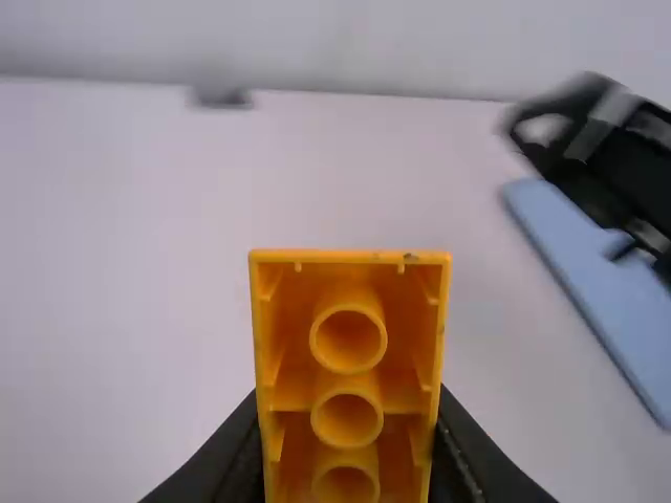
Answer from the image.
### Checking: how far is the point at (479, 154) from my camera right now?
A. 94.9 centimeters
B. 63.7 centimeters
B.

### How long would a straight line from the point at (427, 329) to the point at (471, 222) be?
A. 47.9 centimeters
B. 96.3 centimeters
A.

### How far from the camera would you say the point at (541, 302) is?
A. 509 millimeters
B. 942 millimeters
A.

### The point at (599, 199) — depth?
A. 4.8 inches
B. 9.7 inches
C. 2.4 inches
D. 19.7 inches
B.

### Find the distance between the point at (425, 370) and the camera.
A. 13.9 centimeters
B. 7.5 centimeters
B.

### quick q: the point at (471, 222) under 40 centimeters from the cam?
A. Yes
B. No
B.

